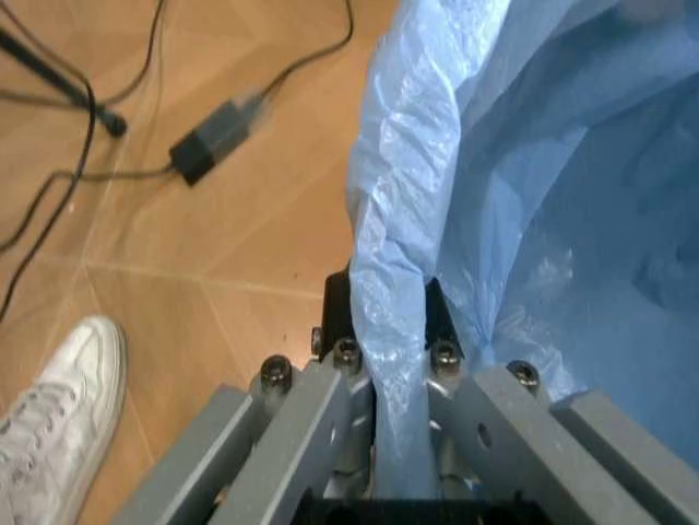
larger camera distance the point at x=40, y=221 or the point at x=647, y=240 - the point at x=40, y=221
true distance the point at x=323, y=96 to the point at x=285, y=159 - 12 centimeters
nearer item, the point at x=378, y=295 vs the point at x=285, y=159 - the point at x=378, y=295
distance between the point at x=251, y=334 and the point at x=132, y=130 - 38 centimeters
